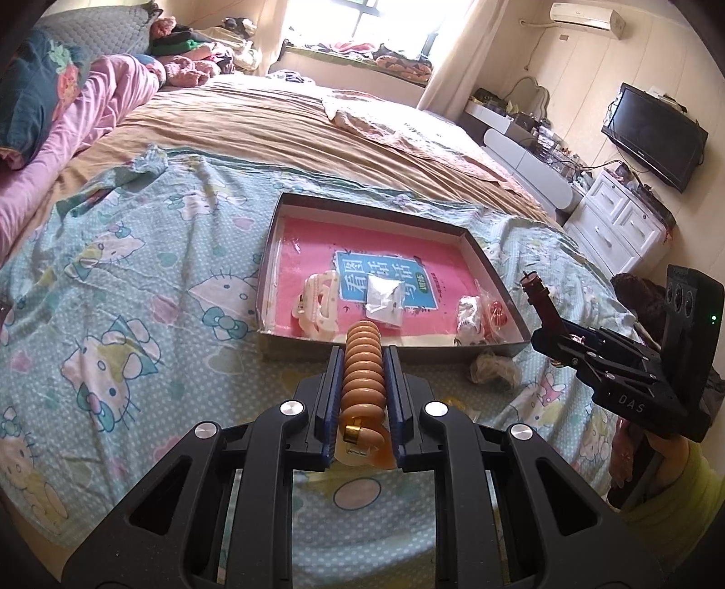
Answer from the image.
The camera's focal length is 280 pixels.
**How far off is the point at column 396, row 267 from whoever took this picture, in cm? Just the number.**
35.8

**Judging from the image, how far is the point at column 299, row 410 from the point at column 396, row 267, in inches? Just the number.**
11.6

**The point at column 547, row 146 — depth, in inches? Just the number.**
65.6

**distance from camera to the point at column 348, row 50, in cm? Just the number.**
204.9

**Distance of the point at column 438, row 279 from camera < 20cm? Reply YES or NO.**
NO.

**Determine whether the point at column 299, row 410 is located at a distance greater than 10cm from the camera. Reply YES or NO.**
NO.

